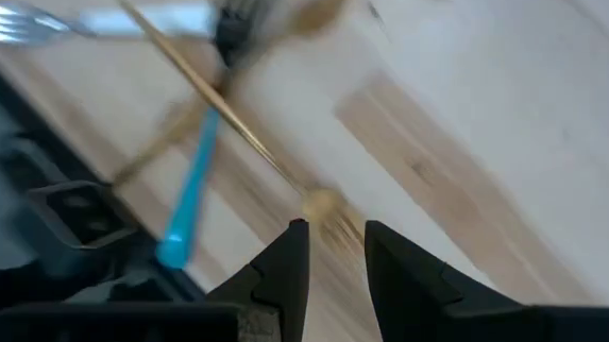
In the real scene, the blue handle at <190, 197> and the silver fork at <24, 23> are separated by 6 inches, point to point.
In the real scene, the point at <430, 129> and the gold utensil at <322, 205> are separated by 3 inches, point to point.
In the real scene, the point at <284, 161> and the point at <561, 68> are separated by 6 inches, point to point.
